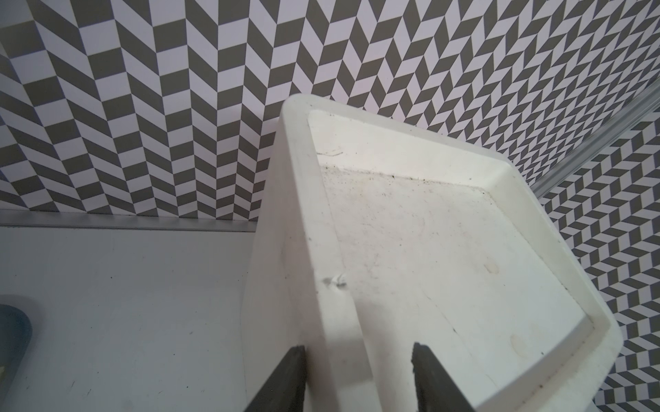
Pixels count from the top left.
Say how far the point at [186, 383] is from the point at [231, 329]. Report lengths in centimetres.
6.3 cm
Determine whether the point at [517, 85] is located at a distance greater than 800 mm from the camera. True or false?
false
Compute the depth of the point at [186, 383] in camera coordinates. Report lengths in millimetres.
250 mm
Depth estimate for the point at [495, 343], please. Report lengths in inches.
5.8 in
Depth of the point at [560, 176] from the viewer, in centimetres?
61.1 cm
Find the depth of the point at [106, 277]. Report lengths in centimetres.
27.6 cm
